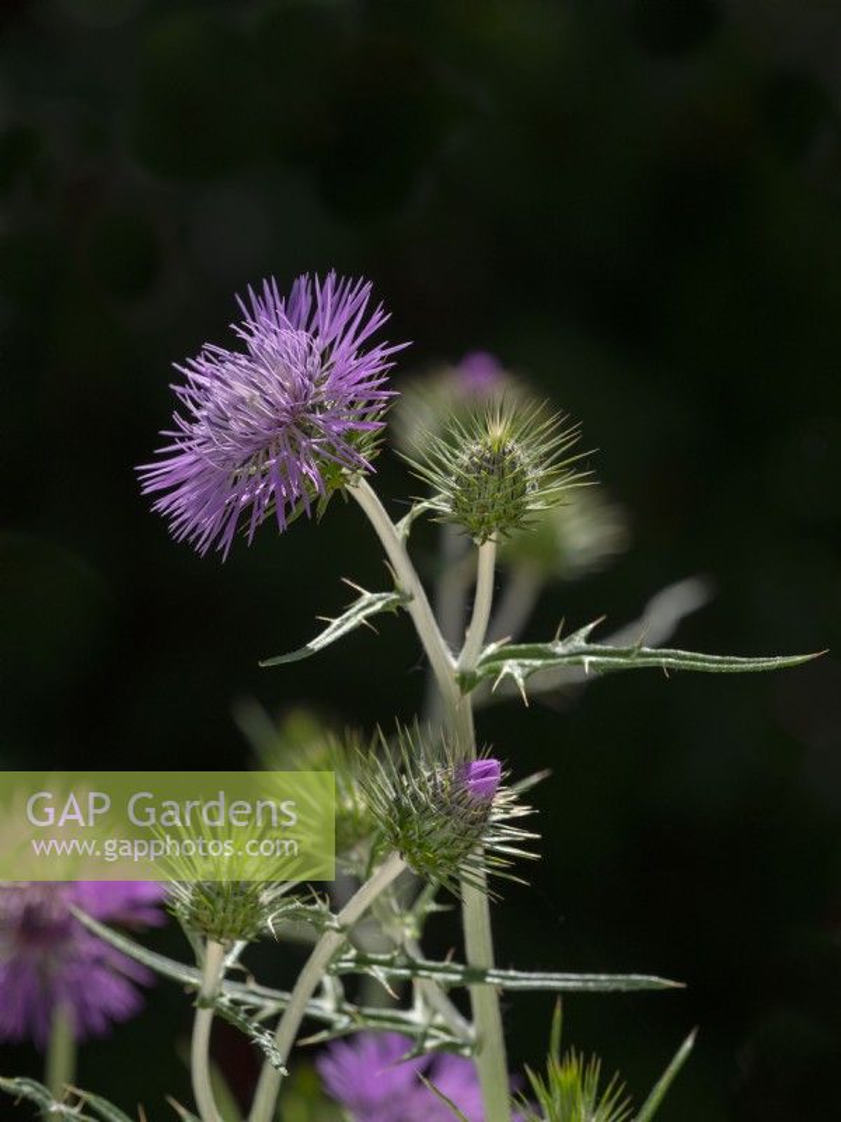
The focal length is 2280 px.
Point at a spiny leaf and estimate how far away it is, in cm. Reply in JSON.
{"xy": [607, 661], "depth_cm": 29.8}
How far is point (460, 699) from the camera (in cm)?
30.7
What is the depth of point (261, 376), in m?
0.31
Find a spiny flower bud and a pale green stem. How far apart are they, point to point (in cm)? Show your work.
Spiny flower bud: pixel (499, 469), depth ≈ 31.8 cm
Pale green stem: pixel (412, 591), depth ≈ 30.9 cm
Offset across the image ≈ 2.1 cm
Depth offset = 31.8 − 30.9 = 0.9 cm
Total distance = √(offset across the image² + depth offset²) = √(2.1² + 0.9²) = 2.3 cm
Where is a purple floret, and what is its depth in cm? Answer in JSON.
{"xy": [274, 413], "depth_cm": 30.7}
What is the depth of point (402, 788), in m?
0.31
